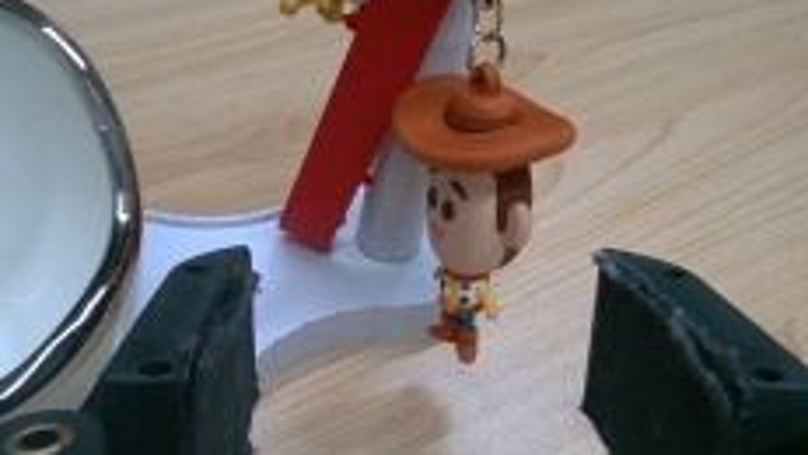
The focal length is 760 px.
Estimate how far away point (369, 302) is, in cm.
21.6
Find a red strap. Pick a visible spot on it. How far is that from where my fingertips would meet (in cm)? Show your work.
Where the fingertips would meet: at (414, 317), depth ≈ 11.4 cm
Red strap: at (397, 22), depth ≈ 16.8 cm
Ahead = object depth - fingertip depth = 16.8 - 11.4 = 5.4 cm
Right of the fingertips ≈ 0.1 cm
Down from the fingertips ≈ -6.1 cm
Total distance = √(ahead² + right² + down²) = √(5.4² + 0.1² + (-6.1)²) = 8.1 cm
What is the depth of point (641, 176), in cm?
28.8
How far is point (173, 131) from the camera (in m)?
0.28
